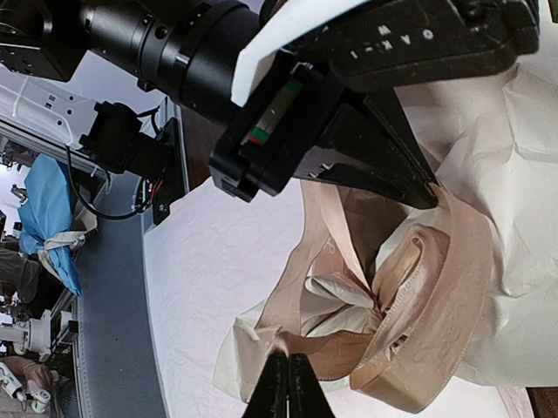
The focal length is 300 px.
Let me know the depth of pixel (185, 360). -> about 24.8 centimetres
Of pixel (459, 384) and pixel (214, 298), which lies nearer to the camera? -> pixel (459, 384)
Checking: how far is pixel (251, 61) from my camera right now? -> about 7.9 centimetres
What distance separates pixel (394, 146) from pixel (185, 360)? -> about 25.9 centimetres
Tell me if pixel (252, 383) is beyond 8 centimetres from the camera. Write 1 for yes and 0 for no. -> 1
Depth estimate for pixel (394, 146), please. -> about 11.9 centimetres
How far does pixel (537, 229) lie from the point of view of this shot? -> about 9.5 centimetres
